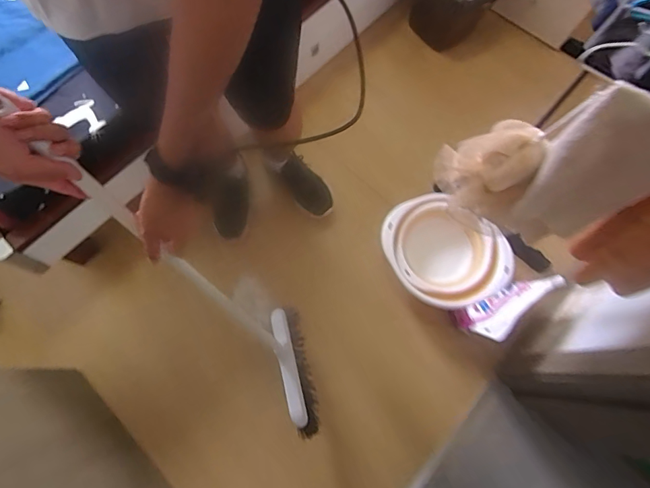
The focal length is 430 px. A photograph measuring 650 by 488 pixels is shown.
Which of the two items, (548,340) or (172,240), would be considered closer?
(172,240)

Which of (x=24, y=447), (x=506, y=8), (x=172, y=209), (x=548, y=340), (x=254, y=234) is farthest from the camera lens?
(x=506, y=8)

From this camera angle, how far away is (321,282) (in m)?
1.266

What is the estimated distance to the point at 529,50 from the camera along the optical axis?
58.45 inches

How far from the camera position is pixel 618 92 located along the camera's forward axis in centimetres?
46.4

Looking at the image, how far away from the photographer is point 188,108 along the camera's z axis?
43.8cm

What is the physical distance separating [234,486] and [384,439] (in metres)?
0.374

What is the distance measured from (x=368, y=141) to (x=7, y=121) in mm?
1065

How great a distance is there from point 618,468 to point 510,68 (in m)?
1.192

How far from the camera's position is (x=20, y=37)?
0.910 m

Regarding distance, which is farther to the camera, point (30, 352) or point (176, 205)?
point (30, 352)

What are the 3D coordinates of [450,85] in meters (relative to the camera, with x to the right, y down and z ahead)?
(0.421, -0.541, 1.452)

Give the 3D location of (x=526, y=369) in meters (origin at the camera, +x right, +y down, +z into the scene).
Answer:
(0.464, 0.284, 1.078)

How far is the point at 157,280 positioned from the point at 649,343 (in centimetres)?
111.2

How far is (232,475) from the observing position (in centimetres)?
109.4

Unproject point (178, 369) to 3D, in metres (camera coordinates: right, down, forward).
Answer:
(-0.390, 0.323, 1.160)

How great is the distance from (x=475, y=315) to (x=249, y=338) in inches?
22.67

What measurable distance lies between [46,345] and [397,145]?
1.153 metres

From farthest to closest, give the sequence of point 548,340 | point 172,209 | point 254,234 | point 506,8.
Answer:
point 506,8
point 254,234
point 548,340
point 172,209

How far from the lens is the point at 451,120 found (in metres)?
1.433

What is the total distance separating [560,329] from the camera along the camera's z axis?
1089 millimetres

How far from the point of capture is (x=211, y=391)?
3.773 feet

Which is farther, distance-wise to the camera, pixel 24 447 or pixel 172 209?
pixel 24 447
